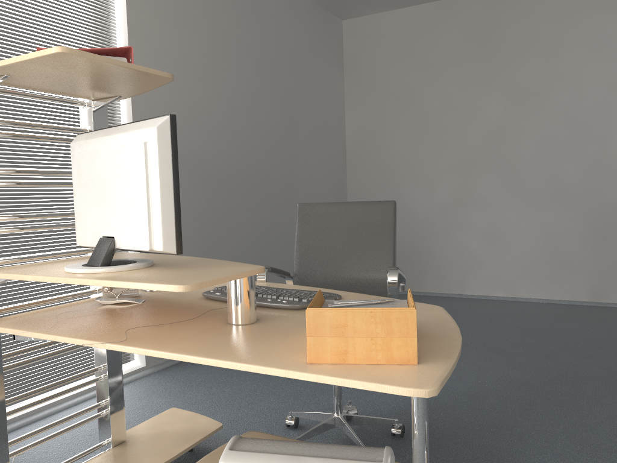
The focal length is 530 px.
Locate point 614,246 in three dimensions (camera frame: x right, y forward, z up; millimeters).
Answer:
(2735, 4770, -132)

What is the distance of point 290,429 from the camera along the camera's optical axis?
2.49m

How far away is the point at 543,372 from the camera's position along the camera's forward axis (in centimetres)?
315

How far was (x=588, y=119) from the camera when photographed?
189 inches

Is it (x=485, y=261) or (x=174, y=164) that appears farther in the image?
(x=485, y=261)

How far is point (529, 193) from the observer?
200 inches

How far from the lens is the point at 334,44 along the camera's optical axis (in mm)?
5686

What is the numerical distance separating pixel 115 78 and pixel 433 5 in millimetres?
4553

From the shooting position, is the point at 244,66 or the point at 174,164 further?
the point at 244,66

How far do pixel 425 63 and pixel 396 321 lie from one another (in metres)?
4.89

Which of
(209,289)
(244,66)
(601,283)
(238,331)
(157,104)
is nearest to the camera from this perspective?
(238,331)

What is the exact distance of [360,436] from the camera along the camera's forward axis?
7.85ft

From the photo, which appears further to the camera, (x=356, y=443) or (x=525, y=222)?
(x=525, y=222)

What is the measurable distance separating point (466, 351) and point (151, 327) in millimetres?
2668

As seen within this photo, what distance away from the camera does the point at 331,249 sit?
2.52 m

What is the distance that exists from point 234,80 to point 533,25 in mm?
2883

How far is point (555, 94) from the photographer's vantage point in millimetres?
4910

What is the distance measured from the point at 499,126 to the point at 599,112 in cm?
85

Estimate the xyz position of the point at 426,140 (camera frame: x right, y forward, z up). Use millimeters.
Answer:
(1222, 5515, 942)

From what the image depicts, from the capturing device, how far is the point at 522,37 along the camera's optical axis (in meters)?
5.01

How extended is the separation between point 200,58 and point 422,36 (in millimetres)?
2658

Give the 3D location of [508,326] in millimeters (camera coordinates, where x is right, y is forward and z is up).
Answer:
(1580, 4226, -751)

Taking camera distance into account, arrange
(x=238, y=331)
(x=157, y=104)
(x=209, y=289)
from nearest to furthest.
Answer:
(x=238, y=331) < (x=209, y=289) < (x=157, y=104)
